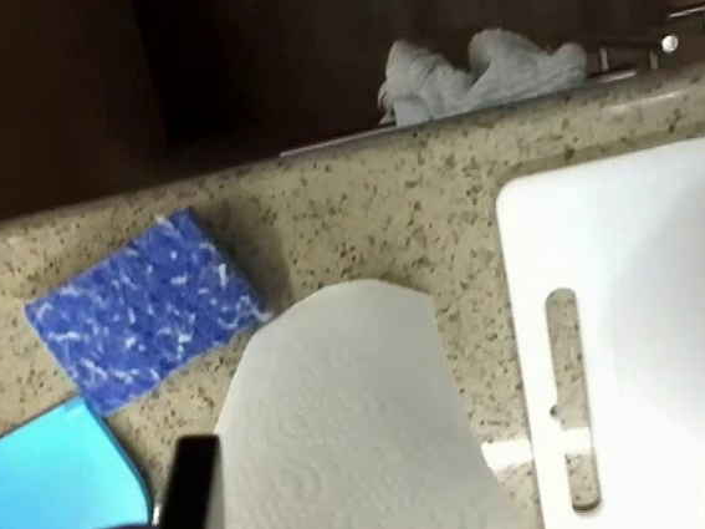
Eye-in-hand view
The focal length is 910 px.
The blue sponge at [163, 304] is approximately sixty-four millimetres in width.
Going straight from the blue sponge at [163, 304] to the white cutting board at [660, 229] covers two hundred forty-three millimetres.
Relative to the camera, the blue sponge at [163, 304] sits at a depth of four hundred forty-three millimetres.
